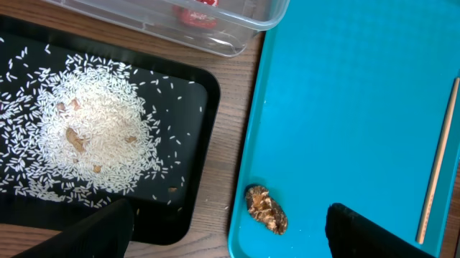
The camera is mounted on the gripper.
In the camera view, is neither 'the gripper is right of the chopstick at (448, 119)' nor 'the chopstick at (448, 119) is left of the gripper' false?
no
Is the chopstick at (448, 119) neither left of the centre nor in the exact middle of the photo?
yes
